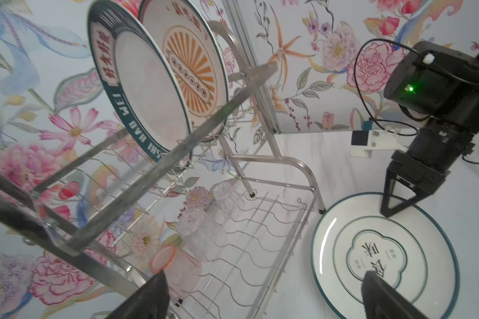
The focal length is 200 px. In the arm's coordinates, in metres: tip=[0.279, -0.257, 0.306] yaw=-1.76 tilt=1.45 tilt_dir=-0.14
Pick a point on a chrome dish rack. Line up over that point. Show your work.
Chrome dish rack: pixel (216, 318)
Where the gripper would land: below the picture
Offset right in the picture ≈ -0.216 m
Offset up in the picture ≈ 0.123 m
Picture right, in the arm's axes = (cos(yaw), sin(yaw)) = (cos(-1.76), sin(-1.76)) = (-0.188, -0.982)
Picture up, in the arm's axes = (-sin(yaw), cos(yaw)) = (0.982, -0.188)
Move = offset right * picture right + offset up * picture up = -0.216 * (-0.188, -0.982) + 0.123 * (0.982, -0.188) = (0.161, 0.189) m
Goal = tip + move = (0.279, -0.257) + (0.161, 0.189) = (0.440, -0.068) m
Distance to move = sqrt(0.161^2 + 0.189^2) = 0.248 m
Lined up already (within 0.02 m)? 0.248 >= 0.02, so no
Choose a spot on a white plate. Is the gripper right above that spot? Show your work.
White plate: pixel (400, 246)
Where the gripper would land: below the picture
Offset right in the picture ≈ 0.138 m
Offset up in the picture ≈ 0.147 m
Picture right, in the arm's axes = (cos(yaw), sin(yaw)) = (cos(-1.76), sin(-1.76)) = (-0.188, -0.982)
Picture up, in the arm's axes = (-sin(yaw), cos(yaw)) = (0.982, -0.188)
Move = offset right * picture right + offset up * picture up = 0.138 * (-0.188, -0.982) + 0.147 * (0.982, -0.188) = (0.118, -0.163) m
Goal = tip + move = (0.279, -0.257) + (0.118, -0.163) = (0.397, -0.420) m
Distance to move = sqrt(0.118^2 + (-0.163)^2) = 0.201 m
Lined up (within 0.02 m)? 0.201 >= 0.02, so no
